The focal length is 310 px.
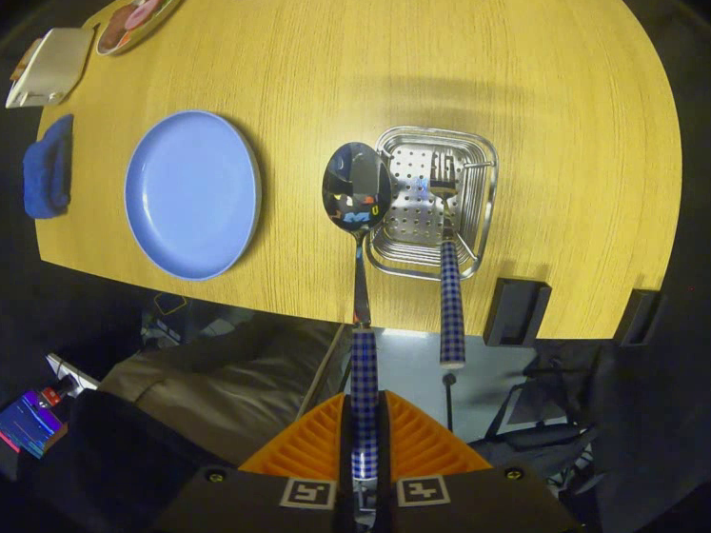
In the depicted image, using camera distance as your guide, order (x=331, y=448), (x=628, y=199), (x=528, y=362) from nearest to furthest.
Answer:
(x=331, y=448), (x=628, y=199), (x=528, y=362)

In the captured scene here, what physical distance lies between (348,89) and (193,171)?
0.195 metres

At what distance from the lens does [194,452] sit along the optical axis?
23.4 cm

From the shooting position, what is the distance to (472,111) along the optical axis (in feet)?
0.784

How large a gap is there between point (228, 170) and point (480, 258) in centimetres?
26.6

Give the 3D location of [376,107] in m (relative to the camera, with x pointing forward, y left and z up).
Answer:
(0.256, -0.018, 0.171)

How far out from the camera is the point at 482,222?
0.857 ft

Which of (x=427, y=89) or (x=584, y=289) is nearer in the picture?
(x=427, y=89)

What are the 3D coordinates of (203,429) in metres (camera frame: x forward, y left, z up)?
(0.270, 0.171, -0.204)

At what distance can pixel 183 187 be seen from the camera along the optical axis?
0.313 m

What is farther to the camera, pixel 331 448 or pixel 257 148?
pixel 257 148

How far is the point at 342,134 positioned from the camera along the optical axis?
272mm

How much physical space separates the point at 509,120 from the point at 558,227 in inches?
4.94

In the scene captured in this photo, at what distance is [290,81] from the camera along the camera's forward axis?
0.261 metres

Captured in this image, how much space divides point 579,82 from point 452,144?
0.176m

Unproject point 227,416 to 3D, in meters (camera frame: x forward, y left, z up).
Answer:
(0.300, 0.151, -0.197)

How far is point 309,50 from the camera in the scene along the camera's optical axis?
0.801 ft

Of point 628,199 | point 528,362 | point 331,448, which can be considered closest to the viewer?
point 331,448

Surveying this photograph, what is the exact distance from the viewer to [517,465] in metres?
0.062

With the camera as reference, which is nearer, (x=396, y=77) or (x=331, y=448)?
(x=331, y=448)

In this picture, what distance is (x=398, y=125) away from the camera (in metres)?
0.259

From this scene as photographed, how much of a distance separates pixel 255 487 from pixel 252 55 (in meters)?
0.397

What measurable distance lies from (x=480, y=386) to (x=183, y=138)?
51.37 inches
